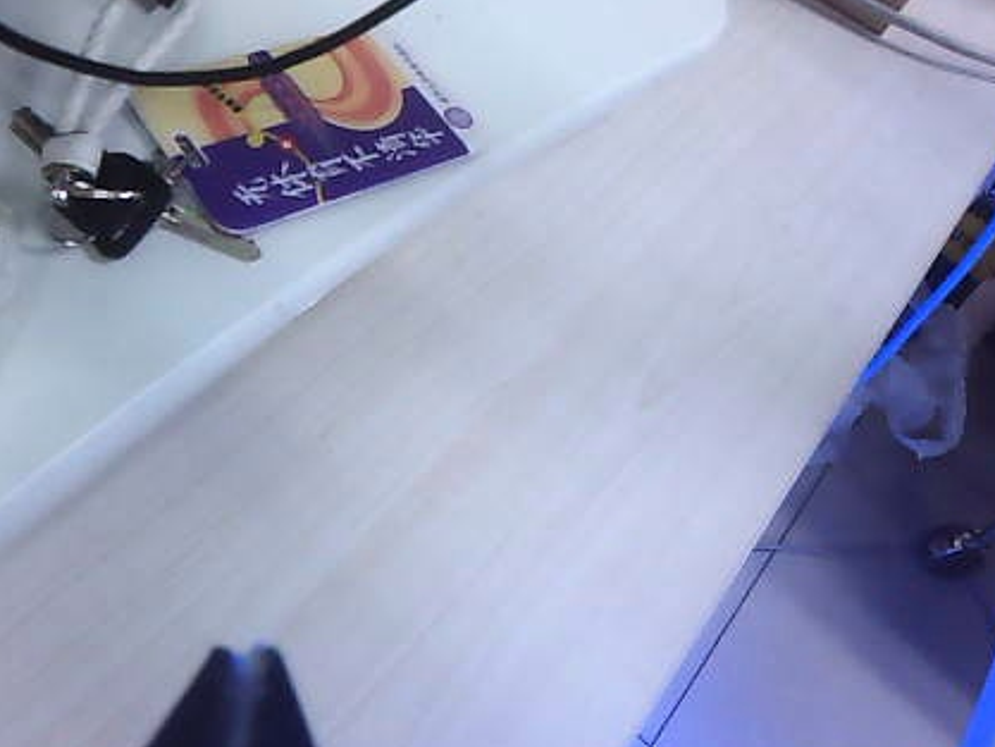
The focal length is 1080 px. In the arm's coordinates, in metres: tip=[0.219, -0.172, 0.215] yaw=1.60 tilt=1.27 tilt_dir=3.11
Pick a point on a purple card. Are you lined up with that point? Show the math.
Purple card: at (316, 134)
Where the gripper would land if it went straight down: below the picture
Gap right in the picture ≈ 0.022 m
Gap up in the picture ≈ 0.233 m
Picture right, in the arm's axes = (cos(yaw), sin(yaw)) = (cos(1.60), sin(1.60)) = (-0.029, 1.000)
Picture up, in the arm's axes = (-sin(yaw), cos(yaw)) = (-1.000, -0.029)
Move = gap right * picture right + gap up * picture up = 0.022 * (-0.029, 1.000) + 0.233 * (-1.000, -0.029) = (-0.234, 0.015) m
Target = tip + move = (0.219, -0.172) + (-0.234, 0.015) = (-0.015, -0.157) m
Distance to move = sqrt((-0.234)^2 + 0.015^2) = 0.234 m
Lined up (within 0.02 m)? 0.234 >= 0.02, so no
